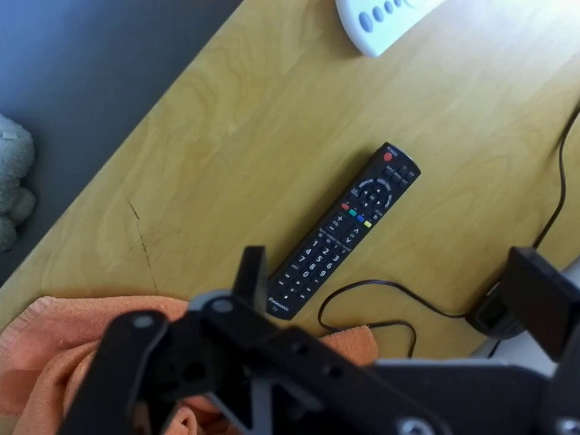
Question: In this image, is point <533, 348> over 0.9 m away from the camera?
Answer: No.

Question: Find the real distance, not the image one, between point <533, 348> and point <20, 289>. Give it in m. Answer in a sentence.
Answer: I'd say 0.575 m.

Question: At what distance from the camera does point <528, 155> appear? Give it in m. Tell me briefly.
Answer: Estimated at 0.467 m.

